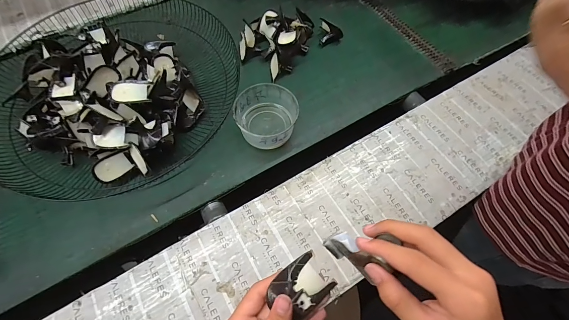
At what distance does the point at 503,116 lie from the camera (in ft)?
1.865

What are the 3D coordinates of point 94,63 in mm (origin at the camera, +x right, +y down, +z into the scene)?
(-374, -190, 554)

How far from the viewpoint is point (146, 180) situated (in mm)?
483

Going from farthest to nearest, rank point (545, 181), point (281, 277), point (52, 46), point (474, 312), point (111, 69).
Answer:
point (52, 46), point (111, 69), point (545, 181), point (281, 277), point (474, 312)

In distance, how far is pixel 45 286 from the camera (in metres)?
0.442

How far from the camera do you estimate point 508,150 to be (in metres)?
0.537

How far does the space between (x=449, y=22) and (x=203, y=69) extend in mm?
675

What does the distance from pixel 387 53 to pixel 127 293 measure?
0.709m

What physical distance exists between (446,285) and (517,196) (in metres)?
0.345

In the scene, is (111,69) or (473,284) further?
(111,69)

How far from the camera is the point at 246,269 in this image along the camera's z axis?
1.411 feet

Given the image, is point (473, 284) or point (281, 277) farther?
point (281, 277)

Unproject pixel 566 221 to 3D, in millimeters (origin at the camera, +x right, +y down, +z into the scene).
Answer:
(393, 86, 392)

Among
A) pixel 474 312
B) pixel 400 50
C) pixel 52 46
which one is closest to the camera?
pixel 474 312

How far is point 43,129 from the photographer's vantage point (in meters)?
0.535

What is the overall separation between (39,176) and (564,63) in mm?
762

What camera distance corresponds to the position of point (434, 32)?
76.2 centimetres

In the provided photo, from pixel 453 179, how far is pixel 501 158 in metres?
0.113

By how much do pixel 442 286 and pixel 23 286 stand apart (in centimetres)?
59.1

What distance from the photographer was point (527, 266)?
0.463 meters

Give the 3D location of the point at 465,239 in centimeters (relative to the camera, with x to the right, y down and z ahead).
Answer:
(36.5, 16.1, 56.7)

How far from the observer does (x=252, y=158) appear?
0.538 metres

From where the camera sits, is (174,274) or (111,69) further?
(111,69)
